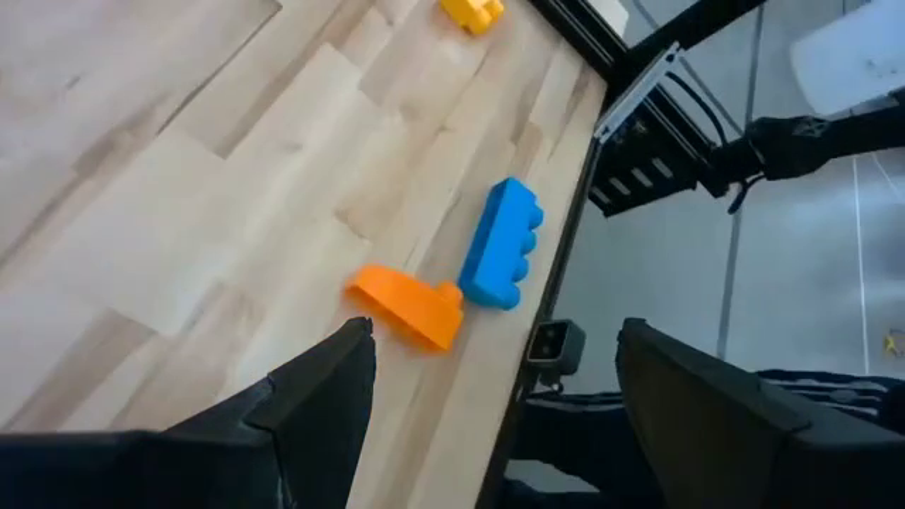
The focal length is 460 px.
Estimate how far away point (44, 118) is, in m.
0.29
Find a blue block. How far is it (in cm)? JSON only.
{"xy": [504, 241], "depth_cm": 44.1}
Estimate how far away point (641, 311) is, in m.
2.02
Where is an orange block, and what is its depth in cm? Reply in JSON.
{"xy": [419, 308], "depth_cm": 37.1}
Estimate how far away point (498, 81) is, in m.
0.53
